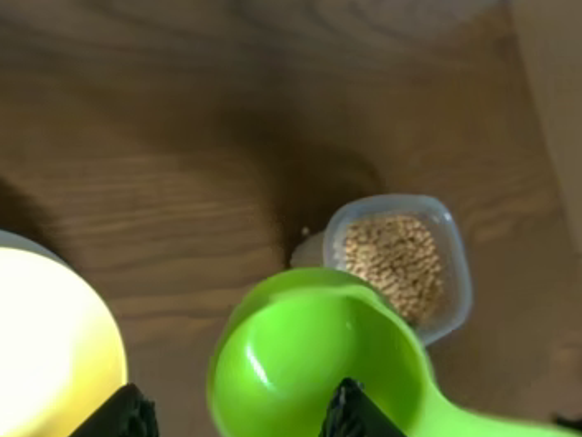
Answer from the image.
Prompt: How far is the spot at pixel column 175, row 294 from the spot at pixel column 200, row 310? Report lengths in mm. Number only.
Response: 23

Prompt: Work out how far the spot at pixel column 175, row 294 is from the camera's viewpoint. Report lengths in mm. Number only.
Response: 371

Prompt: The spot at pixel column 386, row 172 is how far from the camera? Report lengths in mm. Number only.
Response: 565

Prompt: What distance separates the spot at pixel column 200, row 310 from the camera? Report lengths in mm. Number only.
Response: 382

